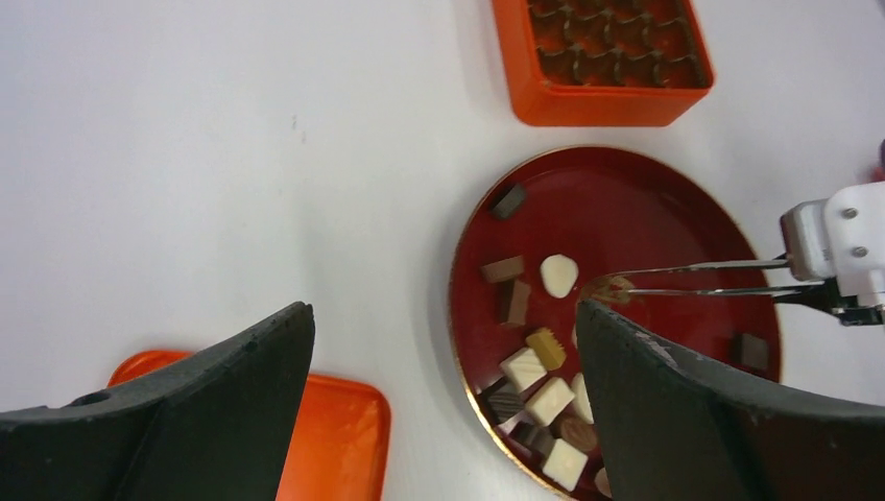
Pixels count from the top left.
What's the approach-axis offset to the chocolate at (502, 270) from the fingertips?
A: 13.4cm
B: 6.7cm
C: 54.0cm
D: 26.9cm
A

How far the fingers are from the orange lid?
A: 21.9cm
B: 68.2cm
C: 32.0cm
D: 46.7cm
A

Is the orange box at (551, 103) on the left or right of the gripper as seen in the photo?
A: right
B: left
A

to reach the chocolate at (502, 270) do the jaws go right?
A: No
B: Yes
B

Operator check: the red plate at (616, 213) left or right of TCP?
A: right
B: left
A

